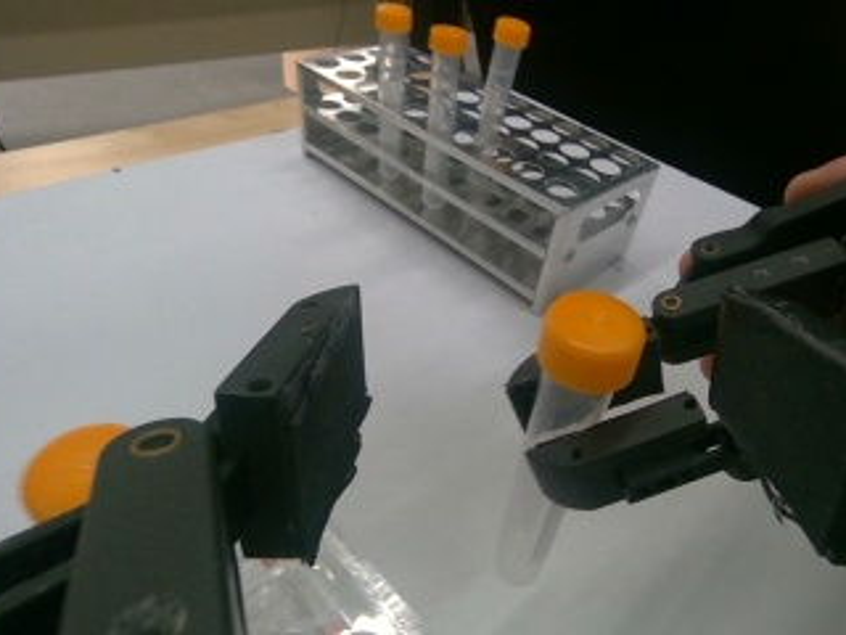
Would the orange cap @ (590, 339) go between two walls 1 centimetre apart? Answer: No.
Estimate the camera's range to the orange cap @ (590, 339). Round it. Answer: Its depth is about 12 centimetres.
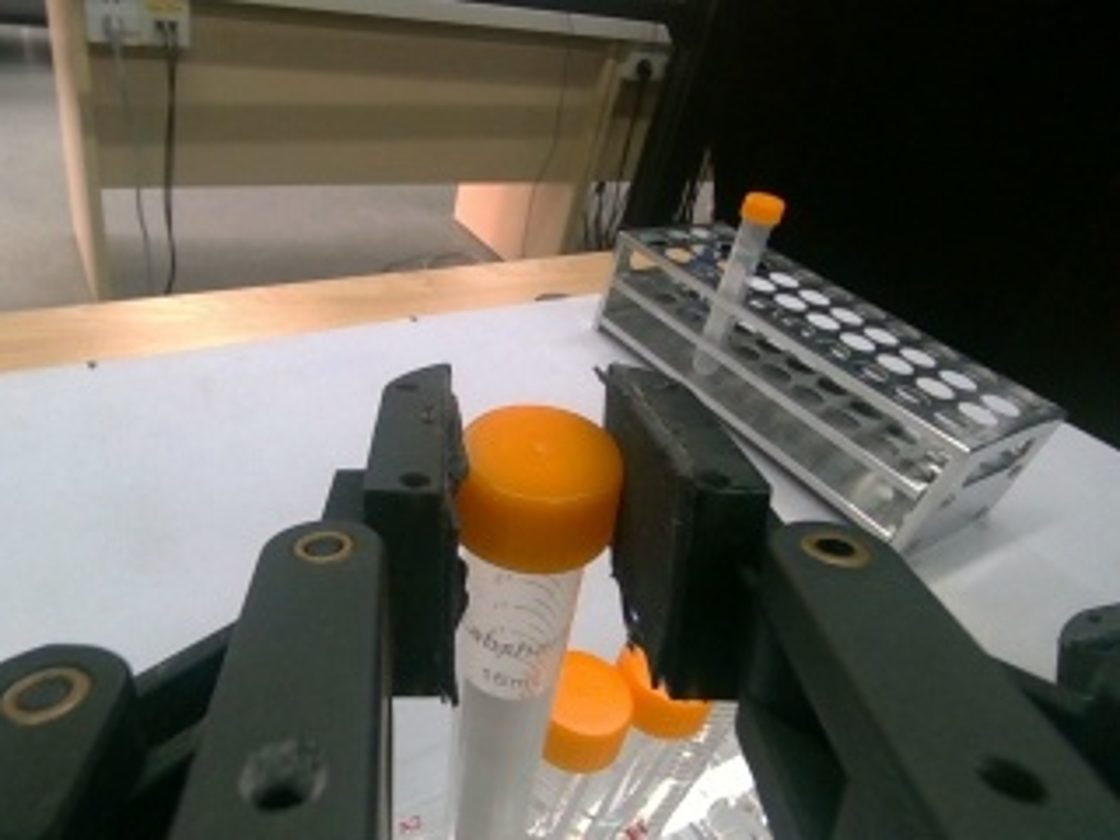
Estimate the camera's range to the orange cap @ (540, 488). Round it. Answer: Its depth is about 9 centimetres.
